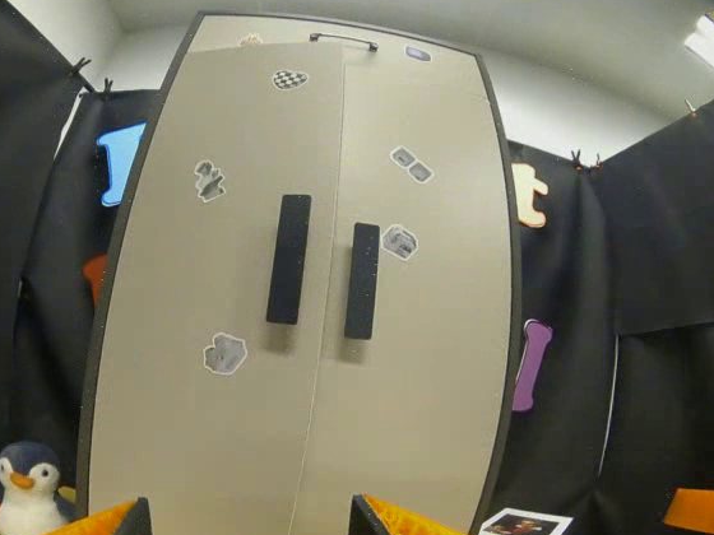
**Is the gap between the camera and pixel column 356, row 33 smaller than 0.27 m?**
no

**Looking at this photo, would you say pixel column 205, row 117 is nearer to the camera than pixel column 73, row 386?**
yes

**Is pixel column 64, row 447 less than 0.52 m out from the lens?**
no

**Is the distance from the camera to pixel column 371, row 520 smaller than the distance from the camera to pixel column 492, row 465?**
yes

